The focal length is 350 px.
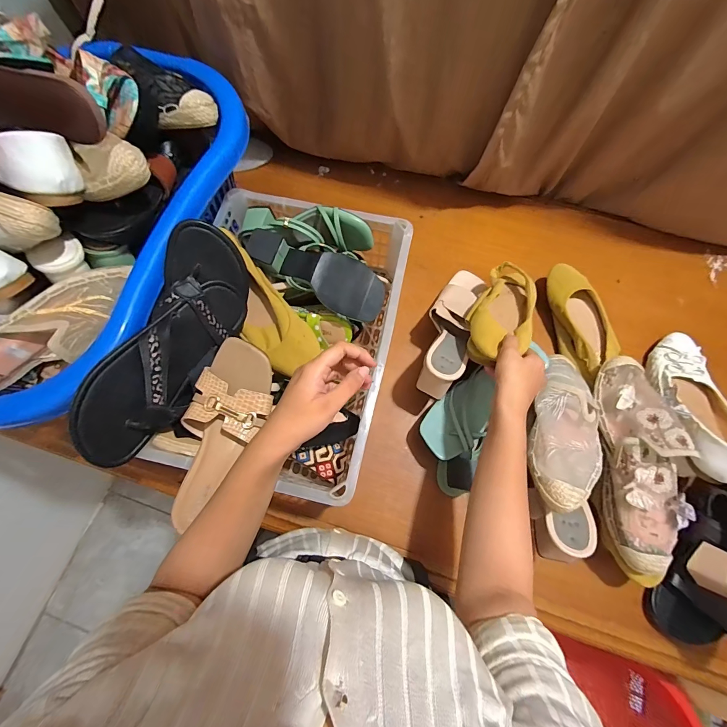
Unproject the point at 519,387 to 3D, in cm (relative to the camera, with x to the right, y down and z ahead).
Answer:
(18.5, 2.8, 40.9)

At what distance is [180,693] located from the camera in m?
0.188

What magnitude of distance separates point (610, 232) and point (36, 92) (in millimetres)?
993

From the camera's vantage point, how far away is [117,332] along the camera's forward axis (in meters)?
0.415

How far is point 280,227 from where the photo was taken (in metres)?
0.559

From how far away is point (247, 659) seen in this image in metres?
0.206

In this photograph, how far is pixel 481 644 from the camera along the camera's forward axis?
0.957 ft

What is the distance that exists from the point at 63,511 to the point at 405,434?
1.363 meters

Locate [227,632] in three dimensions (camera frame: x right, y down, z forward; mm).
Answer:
(-87, 172, 221)

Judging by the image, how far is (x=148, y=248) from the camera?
0.449 metres

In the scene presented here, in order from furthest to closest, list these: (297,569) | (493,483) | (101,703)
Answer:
(493,483) → (297,569) → (101,703)

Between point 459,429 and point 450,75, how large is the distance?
1.770 feet

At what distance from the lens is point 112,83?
0.418 m

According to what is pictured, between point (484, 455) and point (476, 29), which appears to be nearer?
point (484, 455)

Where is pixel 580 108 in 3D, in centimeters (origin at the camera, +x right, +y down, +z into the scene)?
(33.2, -38.9, 52.7)

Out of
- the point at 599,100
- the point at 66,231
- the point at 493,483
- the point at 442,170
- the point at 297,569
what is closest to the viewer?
the point at 297,569

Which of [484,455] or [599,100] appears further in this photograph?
[599,100]

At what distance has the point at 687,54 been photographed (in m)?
0.443

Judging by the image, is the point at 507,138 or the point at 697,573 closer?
the point at 697,573

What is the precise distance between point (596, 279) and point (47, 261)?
90.1 centimetres

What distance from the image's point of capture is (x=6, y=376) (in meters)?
0.415

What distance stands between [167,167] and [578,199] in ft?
2.547

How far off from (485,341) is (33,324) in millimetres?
549
